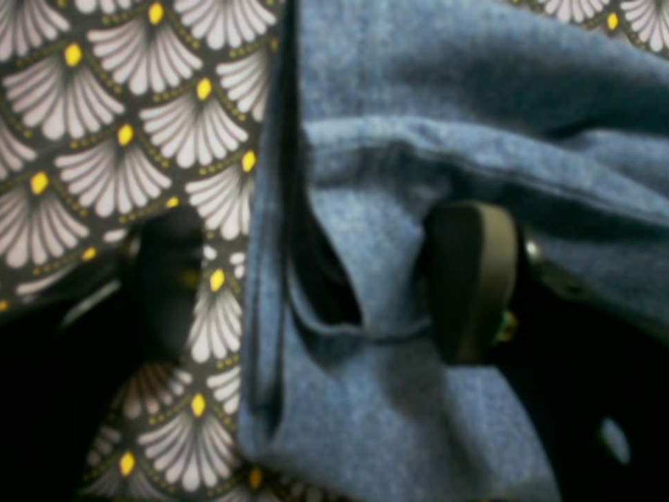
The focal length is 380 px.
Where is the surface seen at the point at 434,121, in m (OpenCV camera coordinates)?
(0.027, -0.035, 0.104)

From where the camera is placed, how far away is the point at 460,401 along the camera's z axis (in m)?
0.104

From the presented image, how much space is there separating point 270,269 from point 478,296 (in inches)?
2.47

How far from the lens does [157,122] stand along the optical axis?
116 mm

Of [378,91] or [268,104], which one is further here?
[268,104]

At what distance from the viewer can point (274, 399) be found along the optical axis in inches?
4.16

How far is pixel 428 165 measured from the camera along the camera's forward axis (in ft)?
0.333

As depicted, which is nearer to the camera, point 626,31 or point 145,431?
point 145,431

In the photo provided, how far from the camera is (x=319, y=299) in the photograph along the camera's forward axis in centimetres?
10.1

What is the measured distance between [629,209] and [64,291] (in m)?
0.136

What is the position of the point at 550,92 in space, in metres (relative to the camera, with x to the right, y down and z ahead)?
(0.060, -0.044, 0.107)

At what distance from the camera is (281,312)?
0.109 metres

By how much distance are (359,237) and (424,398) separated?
0.157ft

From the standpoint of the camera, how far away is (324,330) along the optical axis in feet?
0.326

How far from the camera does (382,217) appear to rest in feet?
0.334

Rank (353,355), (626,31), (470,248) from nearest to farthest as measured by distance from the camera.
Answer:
(470,248)
(353,355)
(626,31)

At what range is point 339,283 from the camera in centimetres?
9.9

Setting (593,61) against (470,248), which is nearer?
(470,248)

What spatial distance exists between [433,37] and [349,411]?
100mm

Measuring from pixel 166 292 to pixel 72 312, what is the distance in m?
0.020

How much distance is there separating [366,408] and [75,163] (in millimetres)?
112

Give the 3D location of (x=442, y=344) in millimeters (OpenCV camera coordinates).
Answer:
(25, 22, 90)

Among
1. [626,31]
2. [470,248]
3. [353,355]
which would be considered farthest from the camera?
[626,31]
